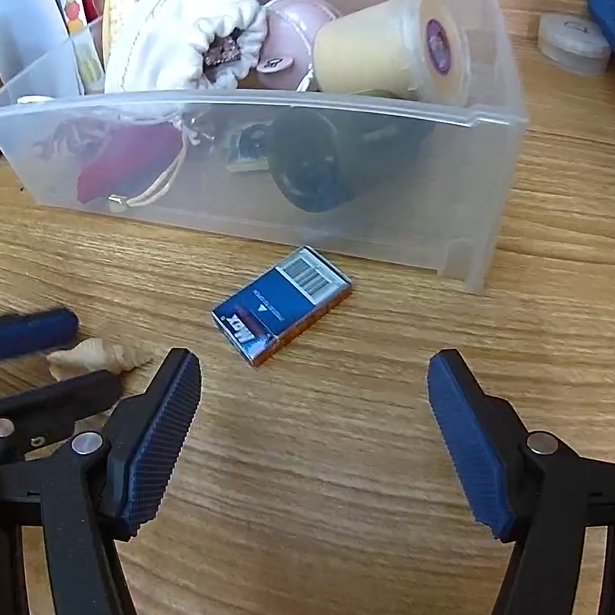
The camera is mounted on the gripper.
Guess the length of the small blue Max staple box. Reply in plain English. It measures roughly 4.8 cm.
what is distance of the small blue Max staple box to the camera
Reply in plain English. About 15.9 cm.
